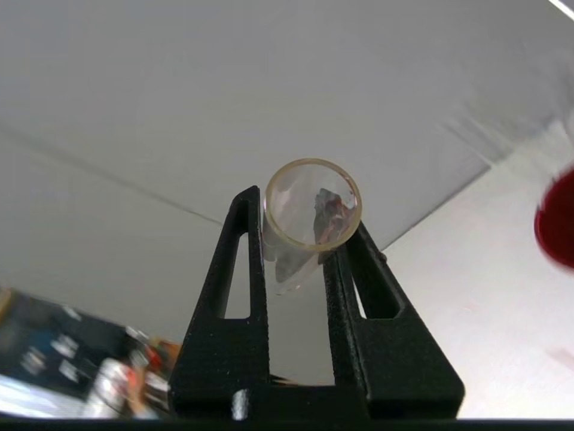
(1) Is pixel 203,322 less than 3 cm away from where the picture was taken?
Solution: No
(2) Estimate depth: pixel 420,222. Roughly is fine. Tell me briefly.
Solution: Looks like 52 cm.
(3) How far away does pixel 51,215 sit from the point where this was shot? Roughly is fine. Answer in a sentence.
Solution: The camera is 56 cm from pixel 51,215.
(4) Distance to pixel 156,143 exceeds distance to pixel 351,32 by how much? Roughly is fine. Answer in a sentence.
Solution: I'd say 10 cm.
